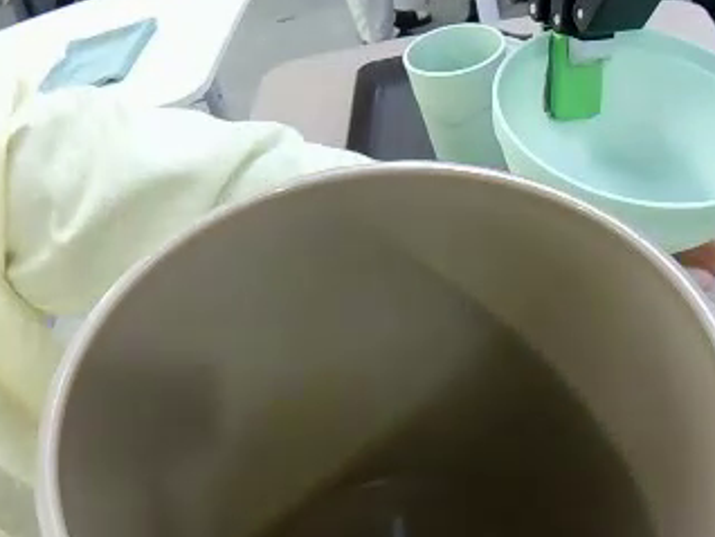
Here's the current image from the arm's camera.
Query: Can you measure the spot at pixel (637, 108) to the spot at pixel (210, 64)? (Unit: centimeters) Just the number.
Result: 97.0
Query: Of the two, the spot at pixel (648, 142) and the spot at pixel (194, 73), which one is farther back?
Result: spot at pixel (194, 73)
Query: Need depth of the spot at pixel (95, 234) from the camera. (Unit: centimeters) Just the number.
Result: 46.2
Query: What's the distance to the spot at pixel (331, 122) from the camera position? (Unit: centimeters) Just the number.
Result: 94.9
